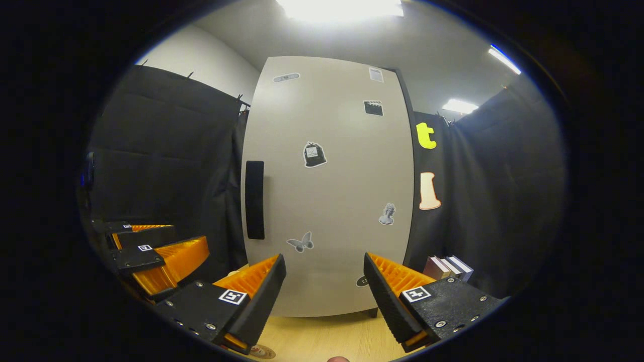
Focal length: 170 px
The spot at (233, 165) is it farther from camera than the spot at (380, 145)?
Yes
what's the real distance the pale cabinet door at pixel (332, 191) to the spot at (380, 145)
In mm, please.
approx 136 millimetres
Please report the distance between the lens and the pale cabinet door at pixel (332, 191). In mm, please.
I'd say 255 millimetres.
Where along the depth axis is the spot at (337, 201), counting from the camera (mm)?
Roughly 256 millimetres.
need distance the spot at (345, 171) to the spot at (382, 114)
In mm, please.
It comes to 162 millimetres.
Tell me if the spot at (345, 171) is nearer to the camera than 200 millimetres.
No
